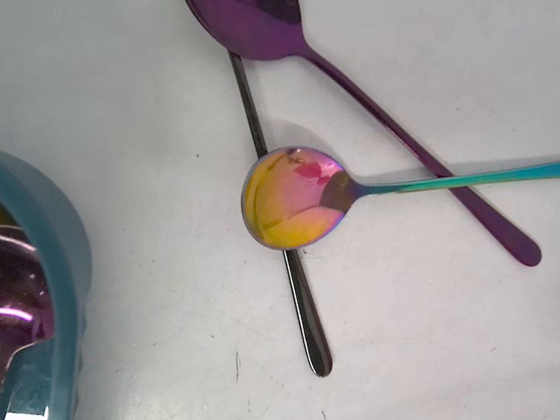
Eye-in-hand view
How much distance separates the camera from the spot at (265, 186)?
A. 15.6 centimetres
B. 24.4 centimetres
A
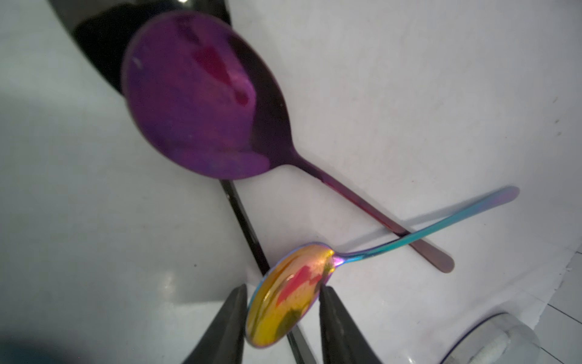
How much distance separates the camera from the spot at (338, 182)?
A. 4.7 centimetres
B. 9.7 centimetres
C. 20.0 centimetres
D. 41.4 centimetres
B
